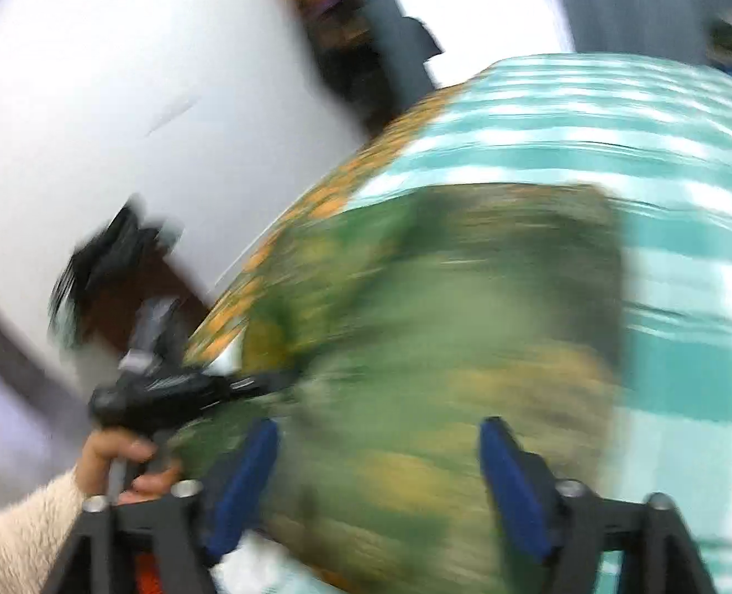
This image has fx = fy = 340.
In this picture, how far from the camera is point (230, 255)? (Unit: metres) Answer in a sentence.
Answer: The distance between the lens and point (230, 255) is 1.8 metres.
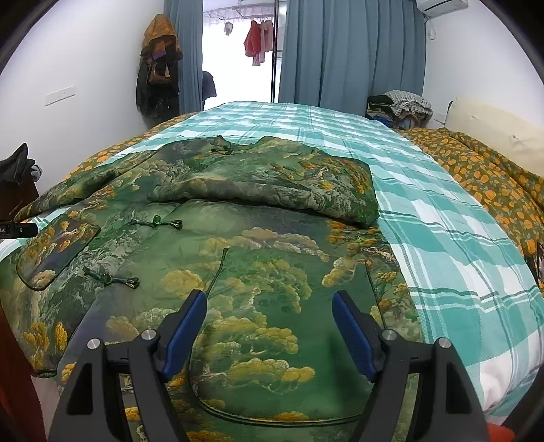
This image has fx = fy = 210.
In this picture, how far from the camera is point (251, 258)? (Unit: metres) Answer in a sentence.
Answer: The distance between the lens and point (251, 258) is 0.2 metres.
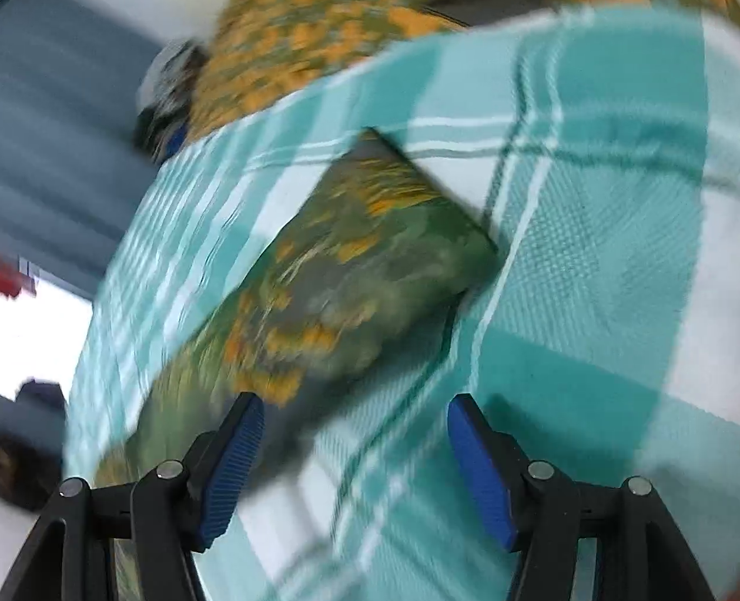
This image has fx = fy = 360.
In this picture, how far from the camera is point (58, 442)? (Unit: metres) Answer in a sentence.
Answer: The distance between the lens and point (58, 442) is 1.7 metres.
